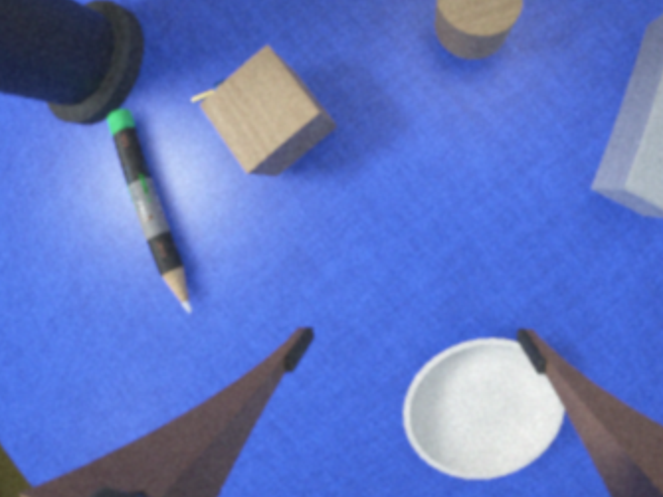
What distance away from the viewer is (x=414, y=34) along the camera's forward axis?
0.759 ft

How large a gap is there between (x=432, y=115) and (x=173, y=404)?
26.2 cm

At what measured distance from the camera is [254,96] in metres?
0.208

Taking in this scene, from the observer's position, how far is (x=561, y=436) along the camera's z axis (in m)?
0.242

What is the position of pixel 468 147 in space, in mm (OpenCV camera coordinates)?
(75, -57, 233)

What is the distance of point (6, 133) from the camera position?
0.305 metres

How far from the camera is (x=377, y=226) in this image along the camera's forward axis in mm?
250

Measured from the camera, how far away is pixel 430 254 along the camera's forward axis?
245mm

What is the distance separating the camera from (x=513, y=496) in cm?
25.4

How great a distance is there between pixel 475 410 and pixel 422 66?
20.9cm

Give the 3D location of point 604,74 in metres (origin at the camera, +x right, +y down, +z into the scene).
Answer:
(0.157, -0.105, 0.210)

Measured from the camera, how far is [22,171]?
0.998 ft
